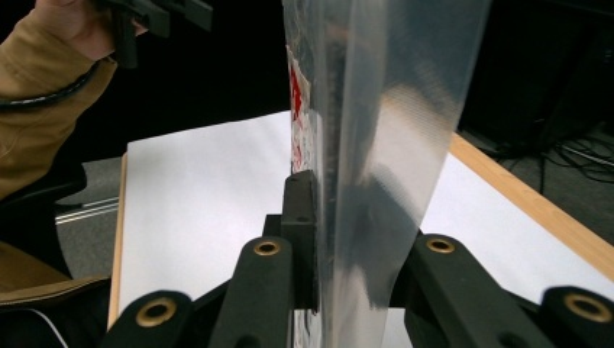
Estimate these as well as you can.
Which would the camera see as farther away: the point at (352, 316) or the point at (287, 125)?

the point at (287, 125)

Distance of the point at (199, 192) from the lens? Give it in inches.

18.0 in

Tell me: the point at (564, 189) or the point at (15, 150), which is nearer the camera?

the point at (15, 150)

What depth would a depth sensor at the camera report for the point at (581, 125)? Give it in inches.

63.9 in

